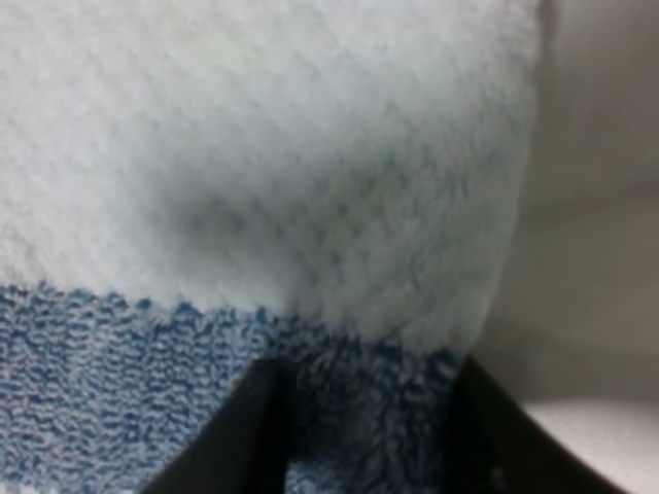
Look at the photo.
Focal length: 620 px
**Can you estimate how far the spot at pixel (x=549, y=347) is from the towel @ (x=308, y=154)? (in mm) A rough figure will do.**
57 mm

**Can you estimate how far the spot at pixel (x=506, y=220) is from the spot at pixel (x=627, y=409)? (in mm) A rough figure will do.**
42 mm

**Can you estimate how far the spot at pixel (x=495, y=83) is from the spot at pixel (x=471, y=312)? (in mm) A rough figure will do.**
40 mm

**Can you estimate how far the spot at pixel (x=453, y=180) is from the spot at pixel (x=552, y=235)? (in mm) A rough figure will do.**
21 mm

**How much distance separates the camera from the towel @ (x=308, y=154)? (in mm) A rough figure will do.**
113 mm

**How far does the camera sit from the spot at pixel (x=549, y=347)? (in mm) A rough figure will do.**
117 mm

**Does the spot at pixel (x=552, y=235) lie beyond 90 mm of the camera? Return a boolean.**
True

